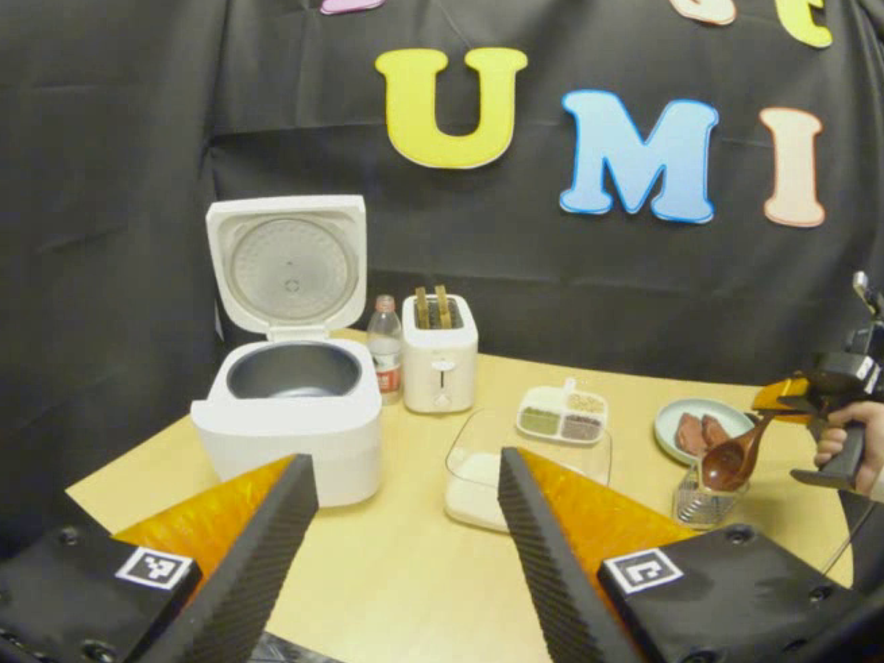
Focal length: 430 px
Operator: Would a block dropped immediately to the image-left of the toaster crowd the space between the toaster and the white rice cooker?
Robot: Yes.
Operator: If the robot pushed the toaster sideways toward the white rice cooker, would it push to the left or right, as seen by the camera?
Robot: Left.
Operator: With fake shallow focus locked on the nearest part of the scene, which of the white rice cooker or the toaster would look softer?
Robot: The toaster.
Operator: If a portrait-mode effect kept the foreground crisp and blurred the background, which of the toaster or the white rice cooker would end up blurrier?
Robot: The toaster.
